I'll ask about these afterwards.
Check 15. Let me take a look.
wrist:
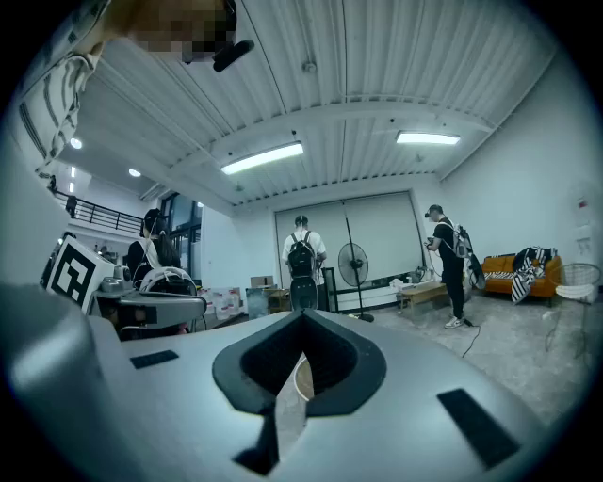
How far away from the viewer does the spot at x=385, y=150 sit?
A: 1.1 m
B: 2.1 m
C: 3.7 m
B: 2.1 m
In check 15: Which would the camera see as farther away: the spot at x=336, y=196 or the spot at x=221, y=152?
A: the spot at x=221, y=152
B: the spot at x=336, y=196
B: the spot at x=336, y=196
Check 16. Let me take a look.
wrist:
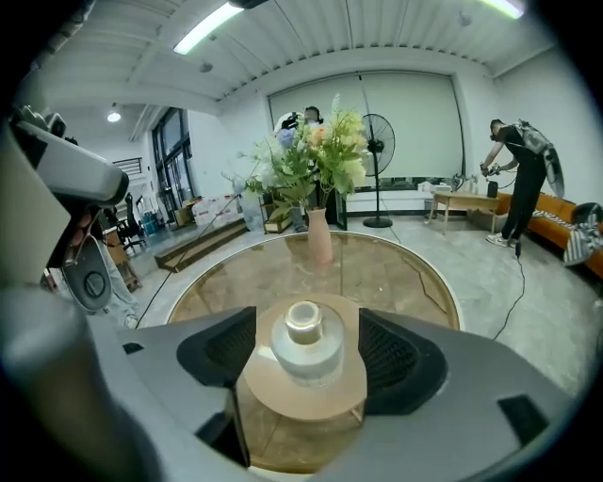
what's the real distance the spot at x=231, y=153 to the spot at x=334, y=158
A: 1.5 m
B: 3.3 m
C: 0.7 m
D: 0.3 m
B: 3.3 m
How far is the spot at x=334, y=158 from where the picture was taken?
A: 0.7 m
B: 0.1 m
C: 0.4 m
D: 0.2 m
D: 0.2 m
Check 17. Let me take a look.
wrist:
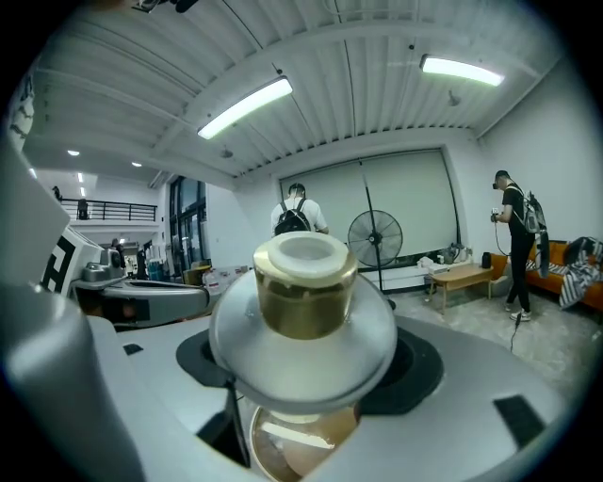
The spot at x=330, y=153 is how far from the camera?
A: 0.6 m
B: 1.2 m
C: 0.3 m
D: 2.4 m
D: 2.4 m
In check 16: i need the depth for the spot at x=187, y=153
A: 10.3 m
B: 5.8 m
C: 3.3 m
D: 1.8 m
C: 3.3 m
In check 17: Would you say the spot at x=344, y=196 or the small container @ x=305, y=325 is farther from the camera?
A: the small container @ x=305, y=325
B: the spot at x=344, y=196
B: the spot at x=344, y=196
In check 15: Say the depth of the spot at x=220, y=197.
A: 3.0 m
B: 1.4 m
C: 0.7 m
A: 3.0 m
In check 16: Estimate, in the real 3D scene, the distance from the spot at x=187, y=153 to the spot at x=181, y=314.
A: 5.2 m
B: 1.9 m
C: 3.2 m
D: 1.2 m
A: 5.2 m
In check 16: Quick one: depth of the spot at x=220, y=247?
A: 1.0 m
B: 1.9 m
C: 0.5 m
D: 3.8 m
B: 1.9 m
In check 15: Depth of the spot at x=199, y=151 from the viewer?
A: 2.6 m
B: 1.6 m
B: 1.6 m
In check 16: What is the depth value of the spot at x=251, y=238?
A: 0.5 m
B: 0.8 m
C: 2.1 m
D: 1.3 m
C: 2.1 m
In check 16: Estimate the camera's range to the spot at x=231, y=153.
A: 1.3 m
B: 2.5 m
B: 2.5 m
